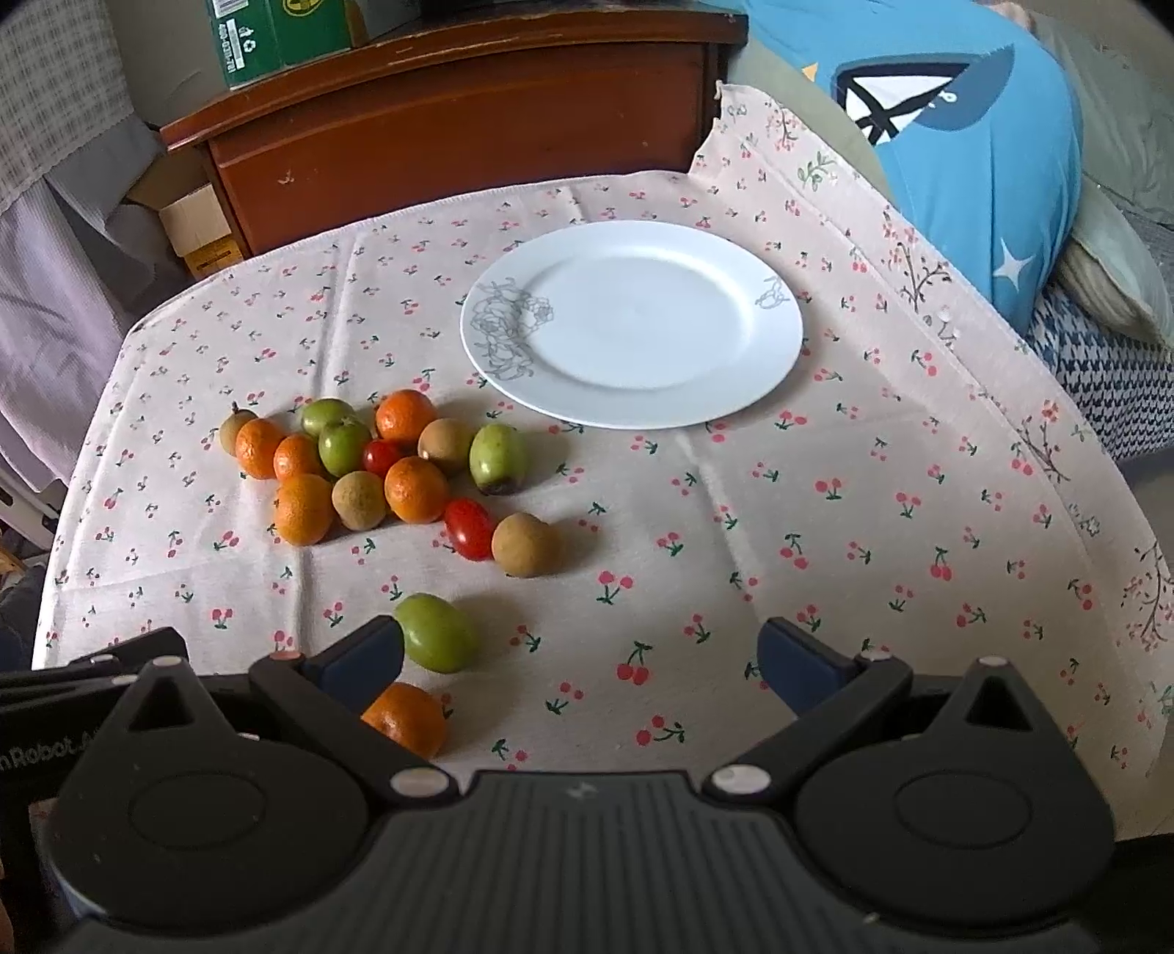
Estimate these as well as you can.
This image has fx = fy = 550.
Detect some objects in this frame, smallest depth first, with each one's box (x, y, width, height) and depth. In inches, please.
orange tangerine: [362, 682, 85, 78], 6.9 in
red cherry tomato: [443, 498, 52, 63], 9.1 in
orange tangerine: [274, 473, 61, 73], 9.1 in
orange tangerine: [384, 456, 66, 67], 9.2 in
red cherry tomato: [363, 440, 41, 38], 9.8 in
orange tangerine: [273, 434, 49, 47], 9.9 in
orange tangerine: [235, 418, 50, 61], 10.1 in
orange tangerine: [375, 390, 62, 62], 10.2 in
white plate: [461, 221, 342, 209], 12.6 in
brown cardboard box: [126, 149, 118, 129], 19.0 in

